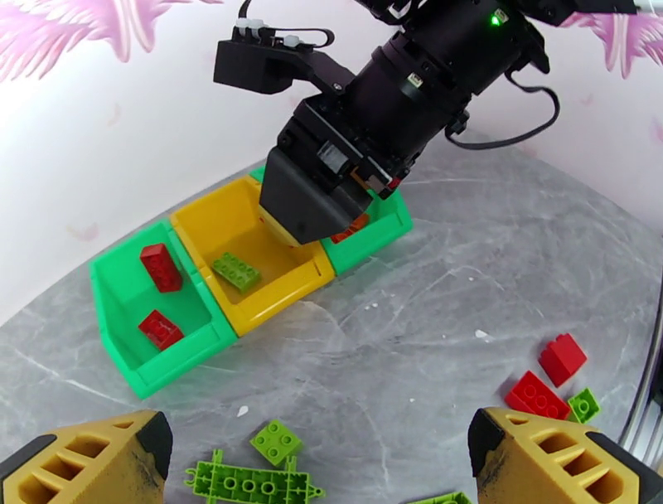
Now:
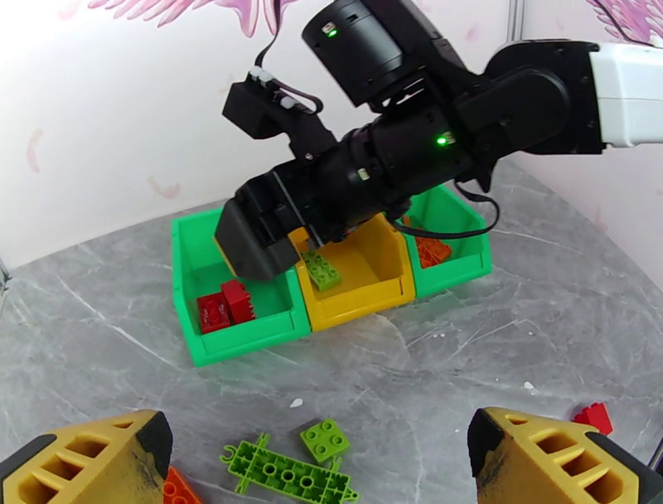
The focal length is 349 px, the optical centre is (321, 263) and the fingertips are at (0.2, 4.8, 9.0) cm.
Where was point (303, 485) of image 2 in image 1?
[266, 492]
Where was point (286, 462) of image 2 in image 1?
[244, 472]
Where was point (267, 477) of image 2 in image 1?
[231, 492]
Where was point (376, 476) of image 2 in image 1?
[339, 465]
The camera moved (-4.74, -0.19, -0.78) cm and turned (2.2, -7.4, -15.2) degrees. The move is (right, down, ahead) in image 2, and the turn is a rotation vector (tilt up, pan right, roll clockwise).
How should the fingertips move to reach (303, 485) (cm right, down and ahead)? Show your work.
Match in image 1: (266, 492)
Lens distortion: too large to triangulate
Depth by eye ≈ 23.2 cm
Right of the camera ≈ -1.4 cm
Down from the camera ≈ 17.6 cm
From the fingertips = (right, down, depth) - fingertips = (-1.4, 17.6, 23.2) - (0.2, 4.8, 9.0) = (-1.6, 12.8, 14.2) cm
Would closing now pinch that exact spot? no
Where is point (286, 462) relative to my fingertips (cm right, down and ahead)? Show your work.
Match in image 1: (244, 472)
Lens distortion: too large to triangulate
Depth by eye ≈ 25.2 cm
Right of the camera ≈ -2.9 cm
Down from the camera ≈ 16.5 cm
From the fingertips = (right, down, depth) - fingertips = (-2.9, 16.5, 25.2) - (0.2, 4.8, 9.0) = (-3.1, 11.7, 16.2) cm
Would closing now pinch that exact spot? no
